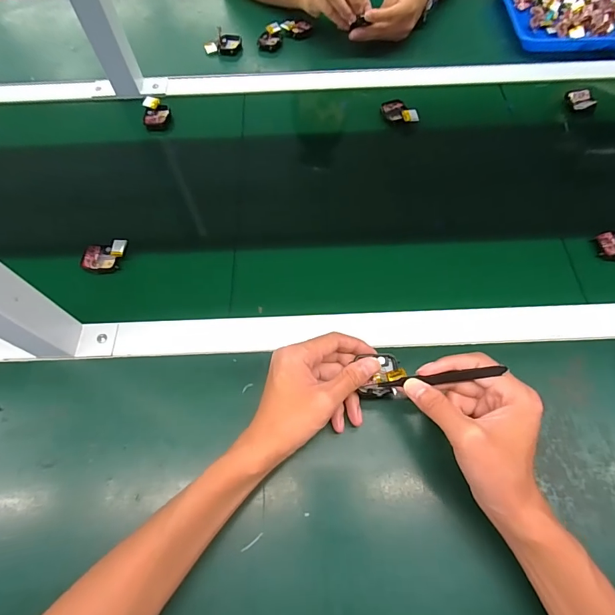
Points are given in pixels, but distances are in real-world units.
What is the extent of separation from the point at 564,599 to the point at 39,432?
1.547 feet

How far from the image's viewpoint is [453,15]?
27.38 inches

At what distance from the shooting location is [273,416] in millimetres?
317

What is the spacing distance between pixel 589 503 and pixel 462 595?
0.143m

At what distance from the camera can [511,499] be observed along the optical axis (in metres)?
0.281

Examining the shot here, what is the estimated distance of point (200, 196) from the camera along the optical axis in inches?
47.89

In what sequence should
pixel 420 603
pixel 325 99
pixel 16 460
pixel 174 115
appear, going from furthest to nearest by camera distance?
pixel 325 99, pixel 174 115, pixel 16 460, pixel 420 603

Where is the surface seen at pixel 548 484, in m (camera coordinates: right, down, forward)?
(0.222, 0.163, 0.351)

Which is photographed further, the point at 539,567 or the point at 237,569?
the point at 237,569

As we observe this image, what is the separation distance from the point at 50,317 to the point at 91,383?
78 millimetres

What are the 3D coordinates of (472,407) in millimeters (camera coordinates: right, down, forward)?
(144, 87, 333)

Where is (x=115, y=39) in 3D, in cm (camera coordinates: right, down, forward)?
(-27.1, -37.7, 53.8)

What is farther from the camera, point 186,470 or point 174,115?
point 174,115

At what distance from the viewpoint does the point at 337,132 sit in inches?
44.40

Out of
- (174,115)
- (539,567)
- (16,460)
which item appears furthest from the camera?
(174,115)

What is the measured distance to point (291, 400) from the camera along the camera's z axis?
321 mm

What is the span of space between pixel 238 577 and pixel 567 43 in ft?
2.877

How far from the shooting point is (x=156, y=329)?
0.429 meters

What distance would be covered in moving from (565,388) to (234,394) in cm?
33.6

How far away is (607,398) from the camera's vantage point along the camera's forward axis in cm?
38.8

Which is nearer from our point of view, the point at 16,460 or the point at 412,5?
the point at 16,460

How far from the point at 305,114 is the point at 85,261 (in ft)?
2.815

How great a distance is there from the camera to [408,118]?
0.564 meters
